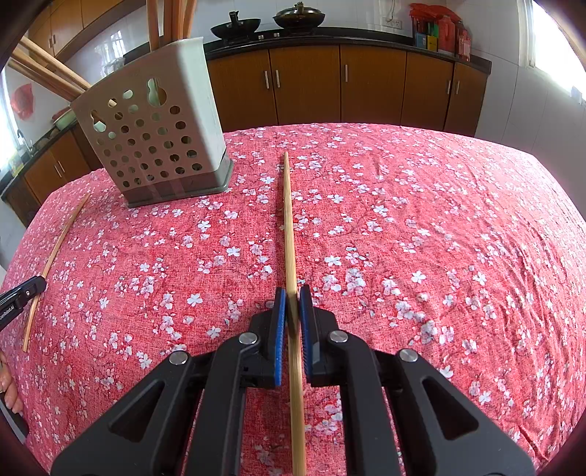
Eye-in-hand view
Give me the depth of the surface at (383,222). Roughly is fine.
approx. 17 centimetres
What's nearer the camera in this picture, the surface at (200,233) or the surface at (215,77)?
the surface at (200,233)
Does the gap between the lens and the surface at (283,215) exceed 10 centimetres? Write 1 for yes and 0 for no.
1
